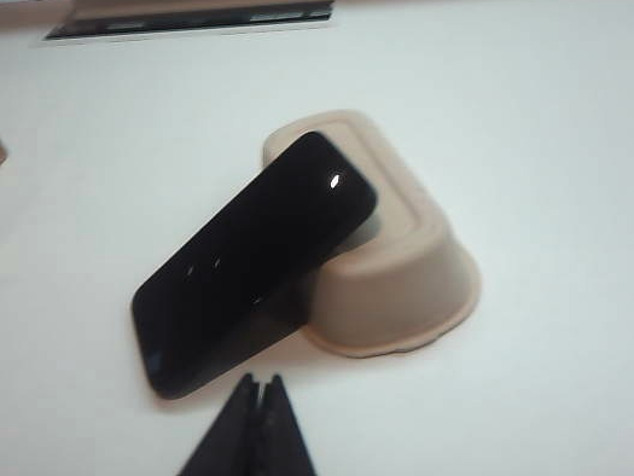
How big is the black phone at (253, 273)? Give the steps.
True size ≈ 16.1 cm
Edges: (148, 374), (360, 173)
Size in the image = √((360 − 148)² + (374 − 173)²) = 292 px
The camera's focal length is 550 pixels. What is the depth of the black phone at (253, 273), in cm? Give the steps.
Depth = focal length × true size ÷ size in the image = 550 × 16.1 ÷ 292 = 30.3 cm
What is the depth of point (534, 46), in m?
0.530
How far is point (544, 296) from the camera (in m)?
0.318
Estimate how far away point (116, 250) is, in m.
0.398
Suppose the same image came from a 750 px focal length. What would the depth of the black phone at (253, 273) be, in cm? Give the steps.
Depth = focal length × true size ÷ size in the image = 750 × 16.1 ÷ 292 = 41.4 cm
